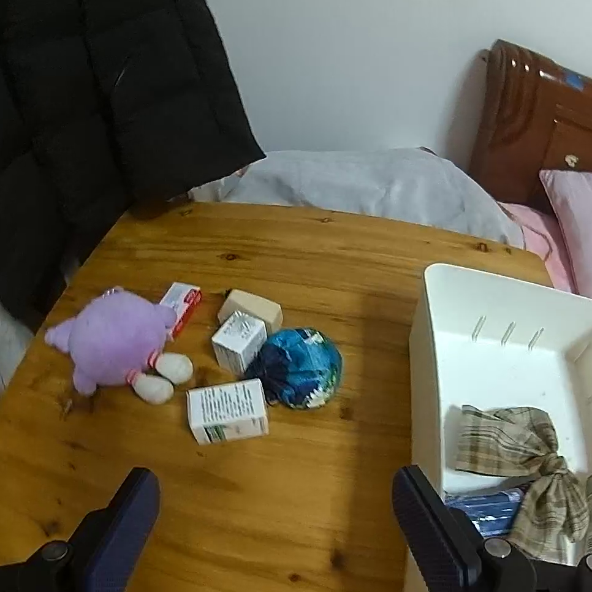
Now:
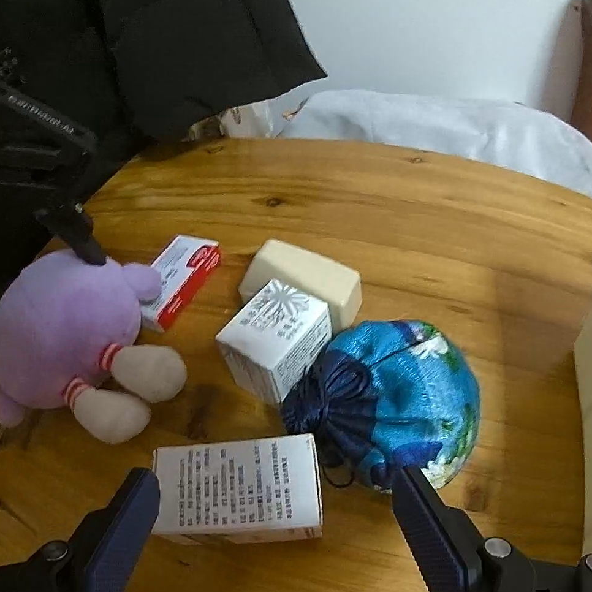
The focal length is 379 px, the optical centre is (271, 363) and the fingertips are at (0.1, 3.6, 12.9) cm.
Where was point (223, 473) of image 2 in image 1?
[221, 398]
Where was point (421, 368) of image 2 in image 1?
[308, 349]
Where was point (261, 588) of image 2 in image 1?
[239, 459]
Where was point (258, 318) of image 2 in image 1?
[231, 330]
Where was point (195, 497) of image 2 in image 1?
[209, 409]
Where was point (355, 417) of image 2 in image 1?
[279, 372]
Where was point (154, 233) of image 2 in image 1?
[154, 278]
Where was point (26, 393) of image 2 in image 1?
[100, 376]
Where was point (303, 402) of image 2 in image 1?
[254, 368]
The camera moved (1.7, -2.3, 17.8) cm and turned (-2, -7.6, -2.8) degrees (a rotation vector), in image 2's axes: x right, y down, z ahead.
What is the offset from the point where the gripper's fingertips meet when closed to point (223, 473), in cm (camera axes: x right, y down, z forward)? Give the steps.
Same point in image 1: (221, 398)
Lens distortion: small
Without the rotation = (221, 398) rotated by (2, 7.6, 2.8) degrees = (270, 383)
Parallax in y = 383 − 473 = -90 px
Pixels from centre = 383 − 363 = 20 px
Depth = (focal length × move down − pixels from centre × move ahead) / parallax = (379 × (-2.3) − 20 × 17.8) / (-90) = (-871.7 − 356) / (-90) = -1227.7 / (-90) = 13.6 cm
Right of the camera = (x − centre x) × depth / focal length = (223 − 271) × 13.6 / 379 = -1.7 cm
Down from the camera = (y − centre y) × depth / focal length = (473 − 363) × 13.6 / 379 = 3.9 cm
Offset = (right, down, depth) − fingertips = (-1.7, 3.9, 13.6) − (0.1, 3.6, 12.9) = (-1.8, 0.3, 0.7) cm
If I closed now, would that point be between the fingertips? maybe
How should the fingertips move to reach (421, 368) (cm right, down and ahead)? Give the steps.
Same point in image 1: (308, 349)
Lens distortion: too large to triangulate
Depth ≈ 13.6 cm
Right of the camera ≈ 5.7 cm
Down from the camera ≈ 0.2 cm
Offset = (right, down, depth) − fingertips = (5.7, 0.2, 13.6) − (0.1, 3.6, 12.9) = (5.6, -3.4, 0.7) cm
If I closed now, would that point be between the fingertips? no
